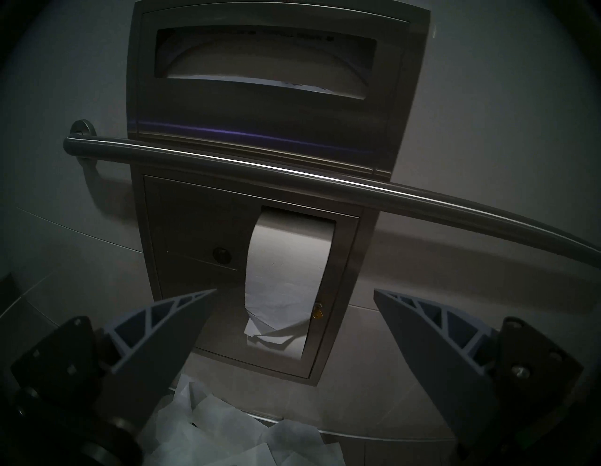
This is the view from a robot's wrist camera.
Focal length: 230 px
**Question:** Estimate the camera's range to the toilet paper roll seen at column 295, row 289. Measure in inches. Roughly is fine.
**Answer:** ~14 inches

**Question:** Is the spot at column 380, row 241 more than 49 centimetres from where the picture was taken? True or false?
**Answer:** false

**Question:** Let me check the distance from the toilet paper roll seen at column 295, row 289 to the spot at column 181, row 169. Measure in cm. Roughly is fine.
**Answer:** ~24 centimetres

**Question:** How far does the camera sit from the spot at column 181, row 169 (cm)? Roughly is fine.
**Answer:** ~30 centimetres

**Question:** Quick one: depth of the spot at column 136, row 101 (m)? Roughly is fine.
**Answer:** ~0.32 metres

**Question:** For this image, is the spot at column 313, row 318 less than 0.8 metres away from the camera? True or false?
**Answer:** true

